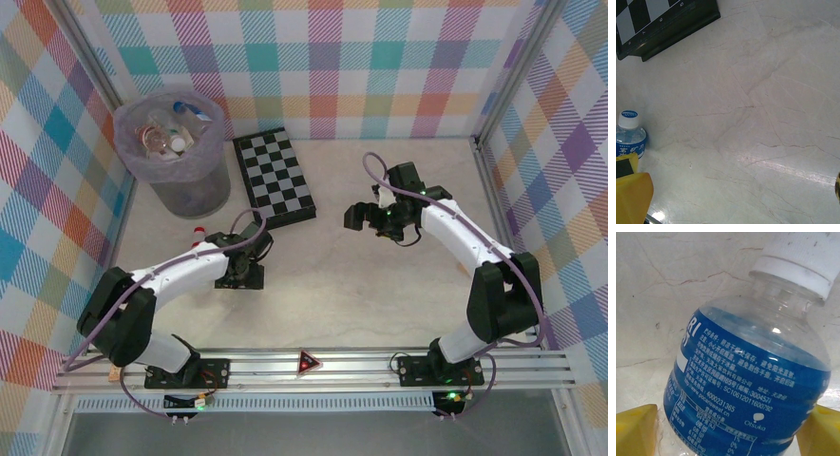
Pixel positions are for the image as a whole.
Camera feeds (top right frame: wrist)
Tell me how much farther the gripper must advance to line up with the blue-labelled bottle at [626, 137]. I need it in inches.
The blue-labelled bottle at [626, 137]: 8 in.

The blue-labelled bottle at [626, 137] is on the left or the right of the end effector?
Left.

